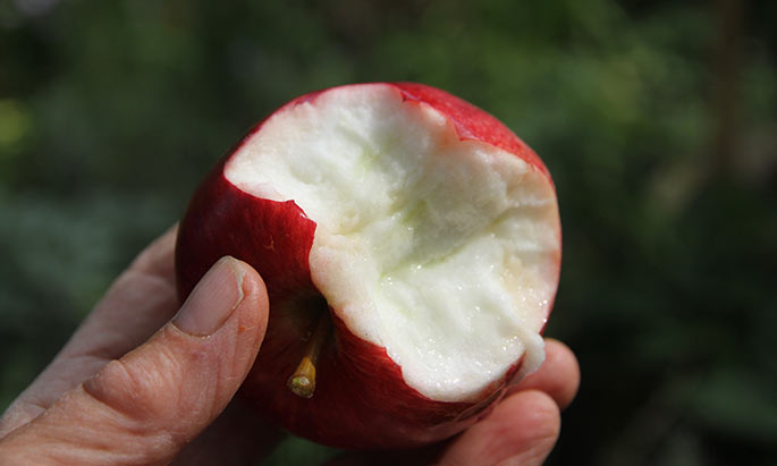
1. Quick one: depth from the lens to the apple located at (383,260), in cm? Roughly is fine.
About 20 cm from the camera.
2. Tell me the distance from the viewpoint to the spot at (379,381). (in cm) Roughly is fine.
It's 19 cm away.
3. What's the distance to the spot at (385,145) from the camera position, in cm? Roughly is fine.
Approximately 21 cm.
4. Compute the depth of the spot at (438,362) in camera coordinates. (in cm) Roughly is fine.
19 cm from the camera.
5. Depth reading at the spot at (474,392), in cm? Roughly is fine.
Looks like 19 cm.
